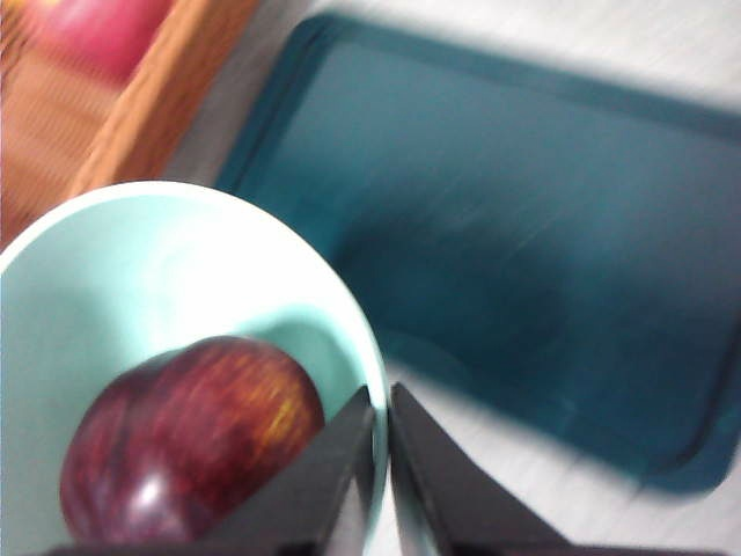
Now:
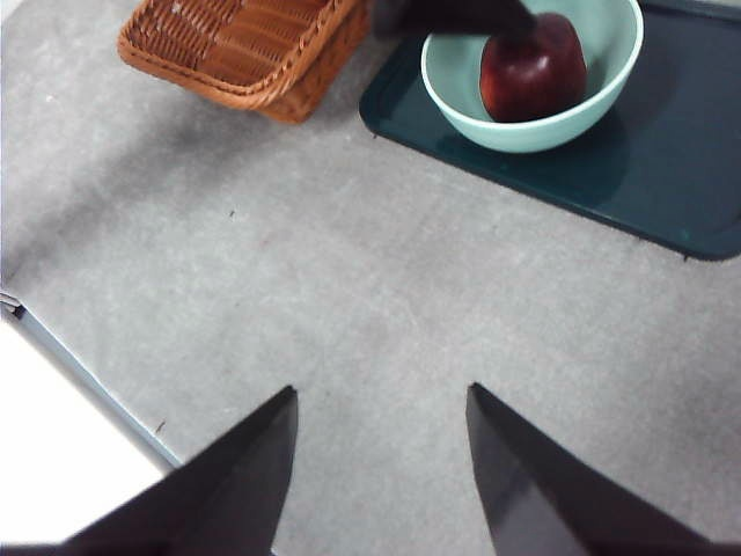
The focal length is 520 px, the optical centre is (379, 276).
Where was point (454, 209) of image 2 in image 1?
hidden
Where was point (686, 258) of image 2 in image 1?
[640, 492]
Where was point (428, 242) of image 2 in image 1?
hidden
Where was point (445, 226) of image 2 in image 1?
hidden
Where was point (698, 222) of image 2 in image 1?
[651, 442]
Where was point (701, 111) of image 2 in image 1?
[637, 261]
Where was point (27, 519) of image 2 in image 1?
out of view
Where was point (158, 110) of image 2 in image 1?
out of view
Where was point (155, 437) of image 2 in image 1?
out of view
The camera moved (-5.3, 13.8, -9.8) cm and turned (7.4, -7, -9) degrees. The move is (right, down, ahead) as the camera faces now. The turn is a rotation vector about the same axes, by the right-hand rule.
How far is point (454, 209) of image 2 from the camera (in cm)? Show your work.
Match in image 1: hidden, so can't triangulate
Estimated depth ≈ 33.6 cm
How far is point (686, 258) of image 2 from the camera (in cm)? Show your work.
Match in image 1: (640, 492)
Lens distortion: small
Without the rotation = (640, 492) rotated by (-7.4, 7, 9) degrees = (699, 646)
Shift in y = 646 - 258 = 388 px
Pixels from centre = 646 - 276 = 370 px
Depth = (focal length × move down - pixels from centre × move ahead) / shift = (520 × 13.8 - 370 × (-9.8)) / 388 = (7176 - (-3626)) / 388 = 10802 / 388 = 27.8 cm
